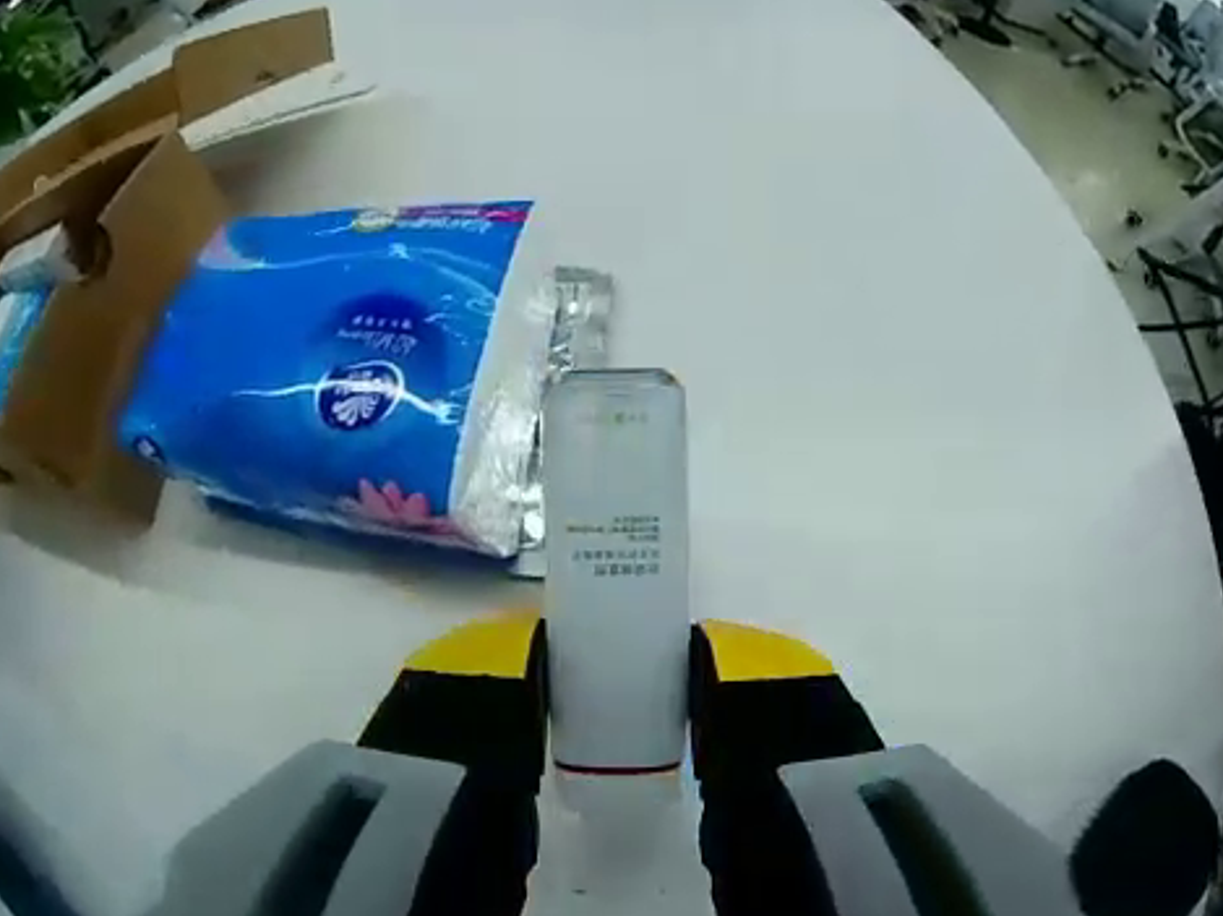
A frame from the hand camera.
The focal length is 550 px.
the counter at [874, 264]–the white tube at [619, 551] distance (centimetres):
18
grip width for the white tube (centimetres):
3
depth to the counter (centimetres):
21
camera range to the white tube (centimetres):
10
